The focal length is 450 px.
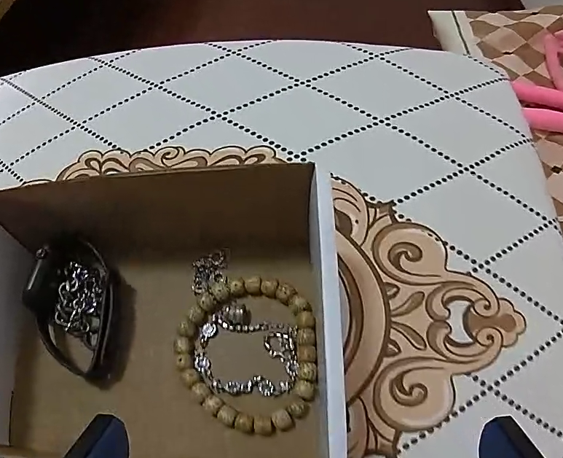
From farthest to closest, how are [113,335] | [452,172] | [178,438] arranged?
[452,172], [113,335], [178,438]

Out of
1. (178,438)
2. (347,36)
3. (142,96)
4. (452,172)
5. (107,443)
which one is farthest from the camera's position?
(347,36)

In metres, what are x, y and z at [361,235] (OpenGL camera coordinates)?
(0.044, -0.003, -0.246)

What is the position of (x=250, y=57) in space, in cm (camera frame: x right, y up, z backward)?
(-2.4, 13.0, -32.4)

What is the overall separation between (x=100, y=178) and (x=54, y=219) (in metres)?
0.047

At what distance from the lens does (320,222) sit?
0.167 meters

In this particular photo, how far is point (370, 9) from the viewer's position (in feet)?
3.608

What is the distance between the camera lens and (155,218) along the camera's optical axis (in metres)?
0.214

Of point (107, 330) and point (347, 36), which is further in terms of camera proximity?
point (347, 36)

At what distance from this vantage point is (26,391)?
20.7 cm

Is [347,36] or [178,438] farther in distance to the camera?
[347,36]

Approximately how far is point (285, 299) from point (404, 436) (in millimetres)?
90

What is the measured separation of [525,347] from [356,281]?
0.100 meters

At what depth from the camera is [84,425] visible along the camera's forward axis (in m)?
0.199

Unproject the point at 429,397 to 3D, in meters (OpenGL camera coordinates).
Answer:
(0.072, -0.081, -0.200)

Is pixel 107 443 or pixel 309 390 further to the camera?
pixel 309 390

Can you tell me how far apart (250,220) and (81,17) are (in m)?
1.289

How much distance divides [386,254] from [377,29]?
98.4 cm

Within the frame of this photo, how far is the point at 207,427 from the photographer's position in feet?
0.646

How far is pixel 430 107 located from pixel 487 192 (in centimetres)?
7.5

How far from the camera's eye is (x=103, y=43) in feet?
3.533

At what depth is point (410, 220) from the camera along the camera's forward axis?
0.249m

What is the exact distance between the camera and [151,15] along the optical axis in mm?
1123
